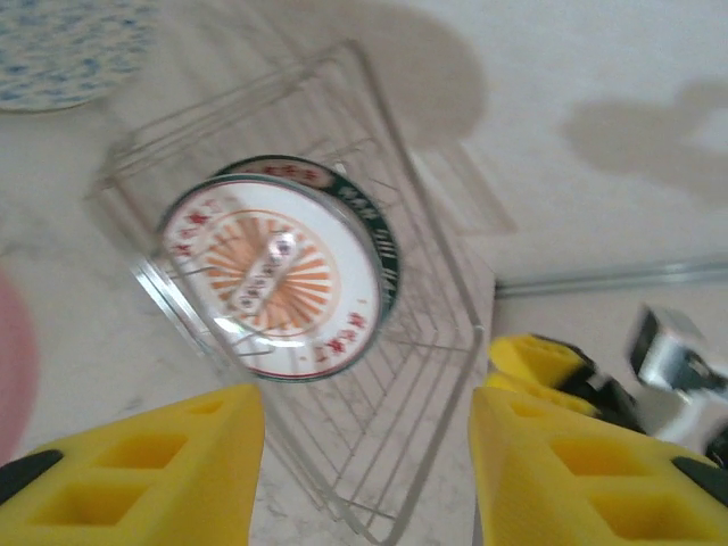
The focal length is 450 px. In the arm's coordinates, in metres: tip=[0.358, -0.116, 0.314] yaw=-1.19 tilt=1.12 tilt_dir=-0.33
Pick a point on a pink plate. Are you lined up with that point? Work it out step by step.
Pink plate: at (18, 355)
Going straight down, the gripper lands: left of the image
Offset right in the image ≈ 0.016 m
Offset up in the image ≈ 0.017 m
Image right, in the arm's axes = (cos(yaw), sin(yaw)) = (cos(-1.19), sin(-1.19)) = (0.372, -0.928)
Image up, in the arm's axes = (-sin(yaw), cos(yaw)) = (0.928, 0.372)
Move = offset right · image right + offset up · image up = 0.016 · (0.372, -0.928) + 0.017 · (0.928, 0.372) = (0.022, -0.009) m
Goal = tip + move = (0.358, -0.116) + (0.022, -0.009) = (0.380, -0.125) m
Distance to move = √(0.022² + (-0.009)²) = 0.024 m
Lined up (within 0.02 m)? 0.024 ≥ 0.02, so no
